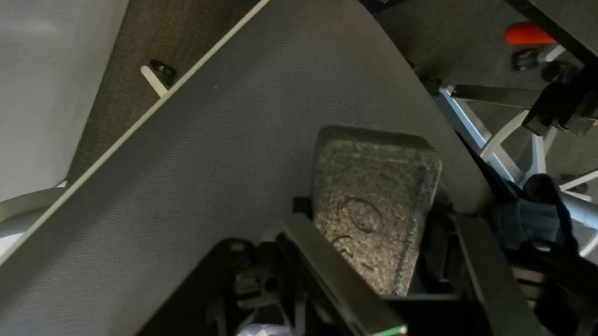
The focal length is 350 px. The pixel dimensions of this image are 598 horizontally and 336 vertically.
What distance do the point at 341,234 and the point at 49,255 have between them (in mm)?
186

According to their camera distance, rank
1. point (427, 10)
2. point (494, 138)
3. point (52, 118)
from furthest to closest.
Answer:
point (427, 10)
point (494, 138)
point (52, 118)

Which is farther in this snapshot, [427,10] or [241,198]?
[427,10]

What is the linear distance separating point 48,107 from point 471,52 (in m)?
1.088

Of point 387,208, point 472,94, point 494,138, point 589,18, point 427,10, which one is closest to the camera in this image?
point 387,208

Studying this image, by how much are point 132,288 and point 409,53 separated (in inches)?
39.21

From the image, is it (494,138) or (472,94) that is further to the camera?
(494,138)

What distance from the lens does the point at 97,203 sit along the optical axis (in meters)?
0.215

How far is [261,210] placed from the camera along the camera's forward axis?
239 mm

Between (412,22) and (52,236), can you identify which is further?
(412,22)

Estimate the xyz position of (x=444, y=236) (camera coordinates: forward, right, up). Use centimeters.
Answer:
(13.7, 5.6, -2.7)

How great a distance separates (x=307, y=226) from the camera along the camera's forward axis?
0.127 m

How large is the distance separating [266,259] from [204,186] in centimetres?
11.9

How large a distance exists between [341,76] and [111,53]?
0.822 metres

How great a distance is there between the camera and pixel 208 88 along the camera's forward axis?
8.36 inches

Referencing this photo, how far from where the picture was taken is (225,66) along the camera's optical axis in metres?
0.213

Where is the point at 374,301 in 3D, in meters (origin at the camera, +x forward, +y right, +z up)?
(0.080, 0.017, -0.030)

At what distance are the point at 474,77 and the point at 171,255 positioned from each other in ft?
3.633

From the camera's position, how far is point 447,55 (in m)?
1.050

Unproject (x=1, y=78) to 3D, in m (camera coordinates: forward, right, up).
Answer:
(0.472, -0.398, 0.120)

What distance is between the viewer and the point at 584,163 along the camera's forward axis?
3.869ft

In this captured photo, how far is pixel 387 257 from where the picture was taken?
15.0 centimetres

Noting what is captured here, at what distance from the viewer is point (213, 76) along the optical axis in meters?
0.213
